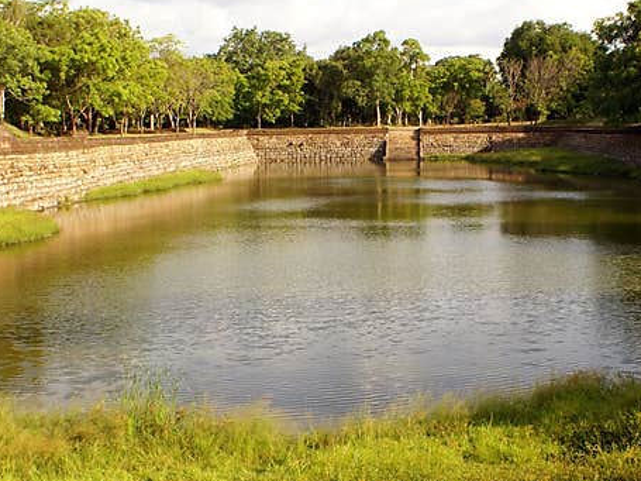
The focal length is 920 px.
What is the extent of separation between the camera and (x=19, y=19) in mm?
61641

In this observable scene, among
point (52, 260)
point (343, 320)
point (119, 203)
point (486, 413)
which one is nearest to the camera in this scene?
point (486, 413)

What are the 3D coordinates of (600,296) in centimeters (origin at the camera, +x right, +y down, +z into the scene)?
(651, 132, 2145)

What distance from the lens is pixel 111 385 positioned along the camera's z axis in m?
14.3

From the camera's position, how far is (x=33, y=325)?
1869 centimetres

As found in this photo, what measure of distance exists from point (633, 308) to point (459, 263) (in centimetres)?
774

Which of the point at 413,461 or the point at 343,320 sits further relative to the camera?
the point at 343,320

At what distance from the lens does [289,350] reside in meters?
16.6

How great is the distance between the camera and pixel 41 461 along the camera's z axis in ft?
31.2

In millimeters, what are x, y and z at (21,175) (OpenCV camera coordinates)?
(-13066, -2803, 40720)

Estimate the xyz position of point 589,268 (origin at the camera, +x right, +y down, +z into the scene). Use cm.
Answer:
(741, 79, 2549)

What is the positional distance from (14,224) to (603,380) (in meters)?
24.5

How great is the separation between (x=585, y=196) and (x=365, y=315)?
3131 cm

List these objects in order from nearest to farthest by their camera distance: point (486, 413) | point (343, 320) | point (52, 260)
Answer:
point (486, 413)
point (343, 320)
point (52, 260)

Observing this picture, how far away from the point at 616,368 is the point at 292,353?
218 inches

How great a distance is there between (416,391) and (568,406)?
323 centimetres

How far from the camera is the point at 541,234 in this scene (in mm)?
33416

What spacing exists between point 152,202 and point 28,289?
25.0 metres

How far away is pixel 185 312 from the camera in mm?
20041

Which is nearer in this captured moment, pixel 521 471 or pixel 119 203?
pixel 521 471

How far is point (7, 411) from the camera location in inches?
459

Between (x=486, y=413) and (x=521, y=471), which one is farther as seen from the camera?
(x=486, y=413)

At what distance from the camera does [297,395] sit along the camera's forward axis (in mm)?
13796
